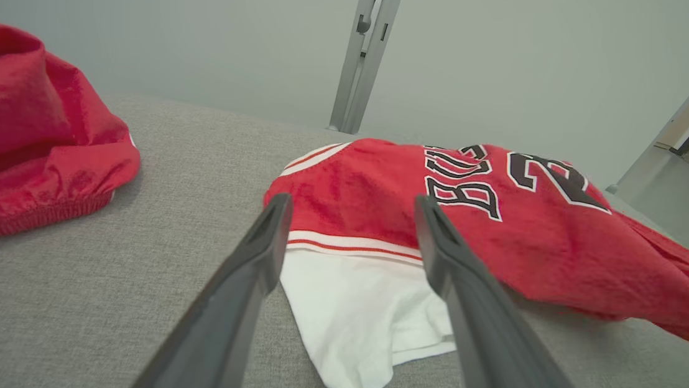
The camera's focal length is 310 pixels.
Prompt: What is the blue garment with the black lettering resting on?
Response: It's red, not blue, and rests on a grey fabric surface

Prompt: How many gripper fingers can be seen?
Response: There are two gripper fingers in view.

Prompt: Seen from the camera, which is farther off, the spot at pixel [443, 96] or the jersey at [505, 222]?
Response: The spot at pixel [443, 96]

Prompt: What's the distance from my viewpoint to the spot at pixel [367, 6]?
Response: 62.8 cm

Prompt: Distance of the jersey at [505, 222] relative to the spot at pixel [486, 288]?
Response: 18.8 cm

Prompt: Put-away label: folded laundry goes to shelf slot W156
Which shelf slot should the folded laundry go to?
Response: The folded laundry should go to shelf slot W156.

Prompt: Tell me the distance between the camera and the spot at pixel [252, 262].
Response: 7.6 cm

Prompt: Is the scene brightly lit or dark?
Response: Brightly and evenly lit

